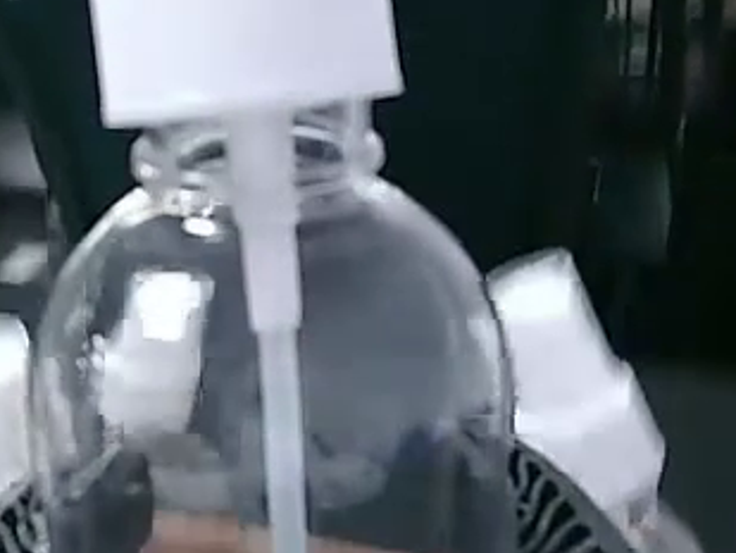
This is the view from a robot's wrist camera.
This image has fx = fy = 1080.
Check: the surface at (441, 518) nearer than 19 centimetres to camera? Return a boolean.
true
Check: the surface at (198, 384) nearer than 20 centimetres to camera? Return a boolean.
true
Check: the surface at (375, 511) nearer than 17 centimetres to camera? Return a boolean.
true
